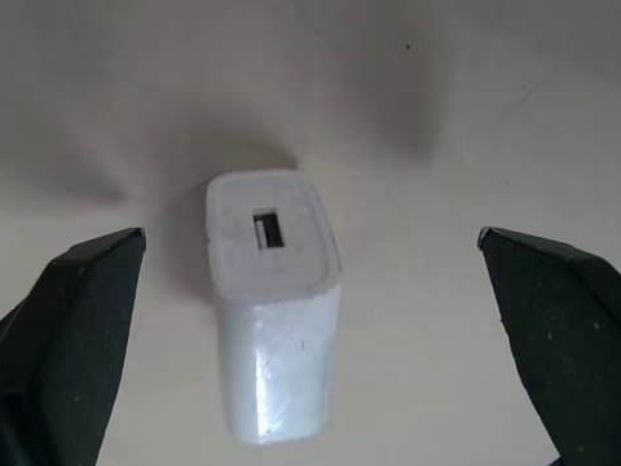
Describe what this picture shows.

A white, rounded block-shaped object with a small rectangular slot in its end sits on a pale surface, with a dark gripper finger on either side of the view.

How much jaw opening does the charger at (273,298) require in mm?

23mm

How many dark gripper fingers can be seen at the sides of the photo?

There are two dark gripper fingers.

